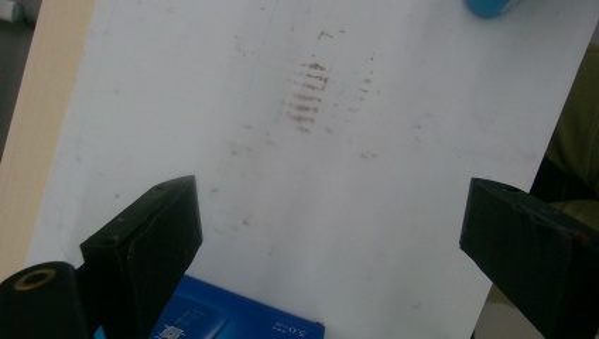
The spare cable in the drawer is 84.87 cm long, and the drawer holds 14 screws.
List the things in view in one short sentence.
In view are two black gripper fingers, a white surface with a pale wood-coloured strip along its left side, a blue box, and part of a rounded blue object.

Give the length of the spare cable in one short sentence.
The spare cable is 84.87 cm long.

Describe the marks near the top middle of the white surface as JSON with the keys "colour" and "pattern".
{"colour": "brown", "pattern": "short smudged streaks stacked in a column"}

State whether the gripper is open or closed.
Open

Please report the distance between the lens and the blue box near (232, 321).
288 mm

